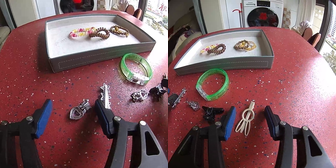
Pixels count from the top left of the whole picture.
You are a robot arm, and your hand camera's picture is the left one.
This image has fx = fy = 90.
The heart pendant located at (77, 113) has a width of 1.5 cm.
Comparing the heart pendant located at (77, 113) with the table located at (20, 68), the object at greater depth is the table.
